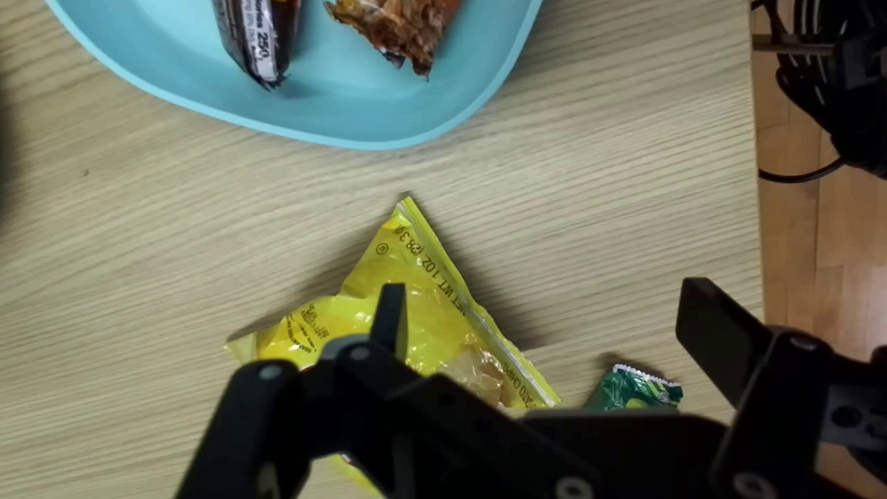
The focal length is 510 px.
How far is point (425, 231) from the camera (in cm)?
24.7
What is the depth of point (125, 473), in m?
0.35
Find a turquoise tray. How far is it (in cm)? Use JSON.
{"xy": [349, 102], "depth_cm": 22.4}
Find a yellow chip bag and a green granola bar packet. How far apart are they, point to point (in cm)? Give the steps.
Yellow chip bag: at (457, 344), depth ≈ 24.4 cm
Green granola bar packet: at (633, 389), depth ≈ 29.8 cm
Offset across the image ≈ 11.0 cm
Depth offset = 29.8 - 24.4 = 5.4 cm
Total distance = √(offset across the image² + depth offset²) = √(11.0² + 5.4²) = 12.3 cm
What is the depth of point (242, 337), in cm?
28.7
